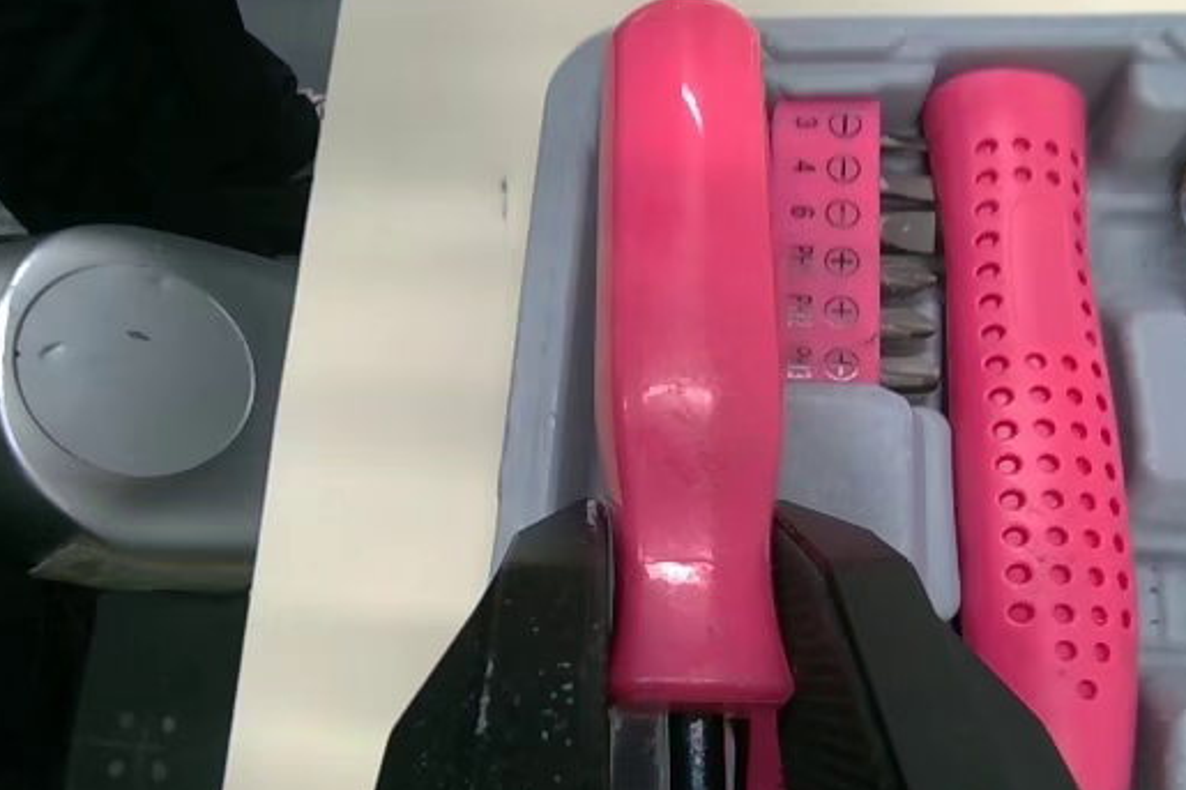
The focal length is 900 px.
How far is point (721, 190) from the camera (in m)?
0.098
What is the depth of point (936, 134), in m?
0.131
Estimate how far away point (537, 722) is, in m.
0.062
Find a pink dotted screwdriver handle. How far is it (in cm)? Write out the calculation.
Pixel: (1039, 475)
Opposite edges: (956, 444), (1116, 432)
Apparent size = sqrt((1116 - 956)^2 + (444 - 432)^2) = 160 px
Physical size: about 2.1 cm
Depth = focal length * physical size / apparent size = 900 * 2.1 / 160 = 11.8 cm
